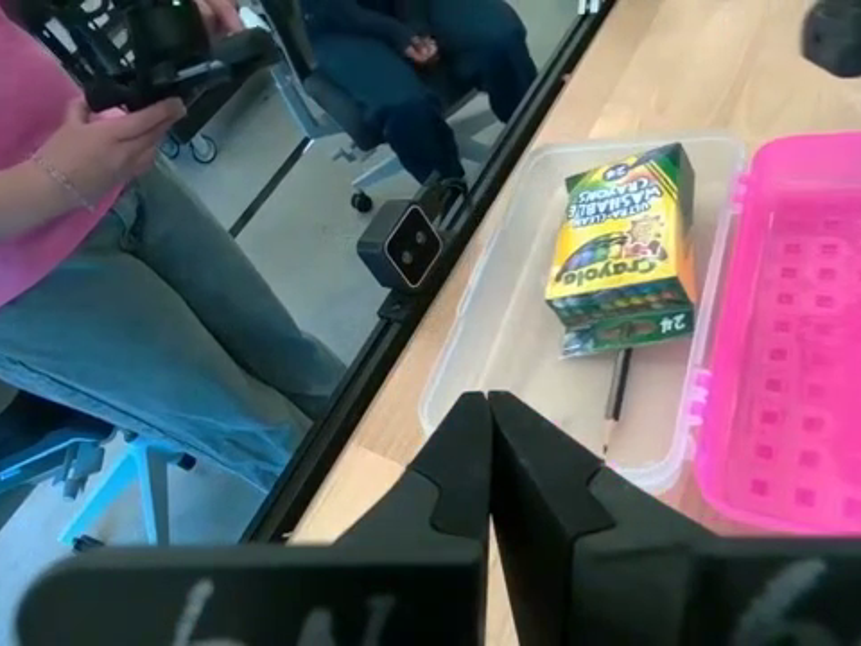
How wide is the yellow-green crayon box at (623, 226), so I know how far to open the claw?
7.0 centimetres

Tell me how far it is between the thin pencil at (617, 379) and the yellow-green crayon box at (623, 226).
8.2 centimetres

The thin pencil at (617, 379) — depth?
30.2 centimetres

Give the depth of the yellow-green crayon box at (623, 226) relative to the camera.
31.2 centimetres

